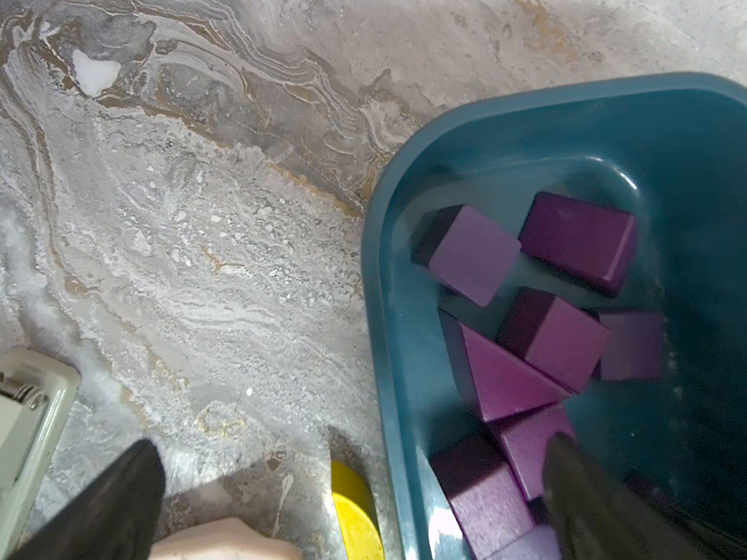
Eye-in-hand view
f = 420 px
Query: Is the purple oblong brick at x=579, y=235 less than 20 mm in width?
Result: no
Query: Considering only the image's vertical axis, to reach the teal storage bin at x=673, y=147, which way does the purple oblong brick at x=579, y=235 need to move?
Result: up
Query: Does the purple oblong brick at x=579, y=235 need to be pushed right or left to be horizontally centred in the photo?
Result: left
